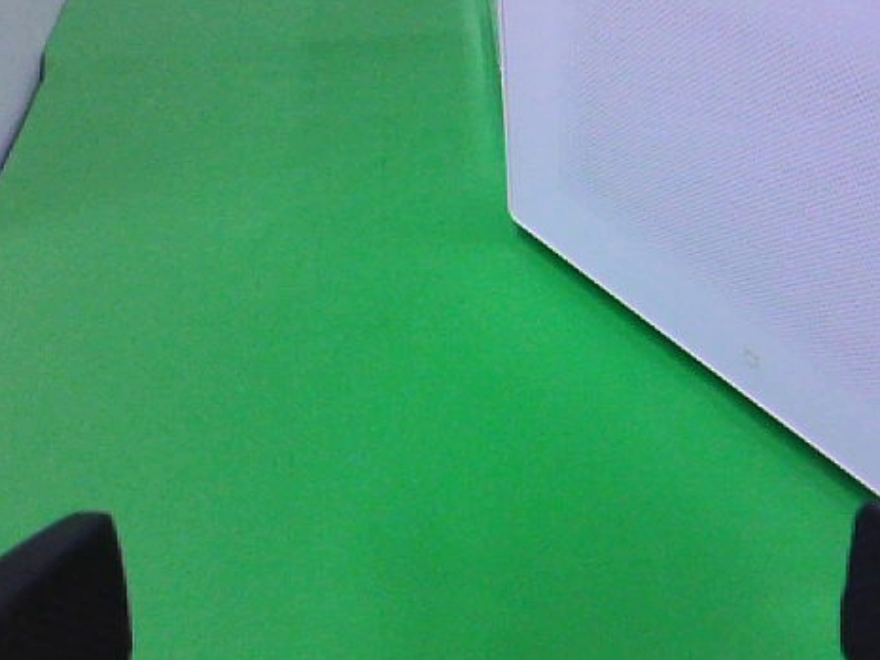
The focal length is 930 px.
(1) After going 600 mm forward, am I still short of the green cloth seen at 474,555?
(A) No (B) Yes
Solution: A
